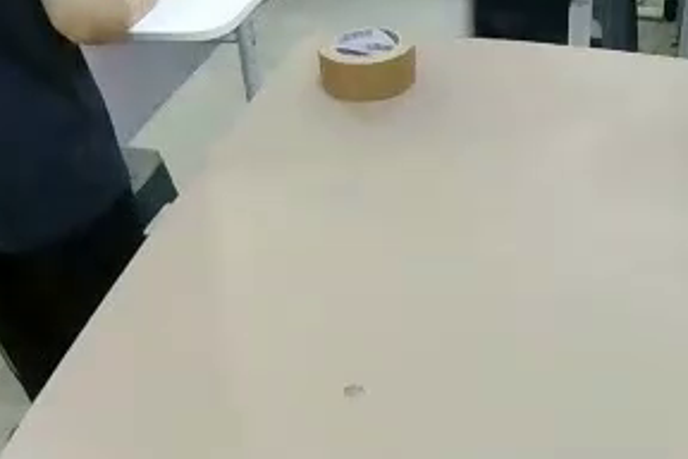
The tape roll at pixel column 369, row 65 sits 89.8 cm from the camera.
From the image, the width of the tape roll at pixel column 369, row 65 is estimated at 10.5 cm.
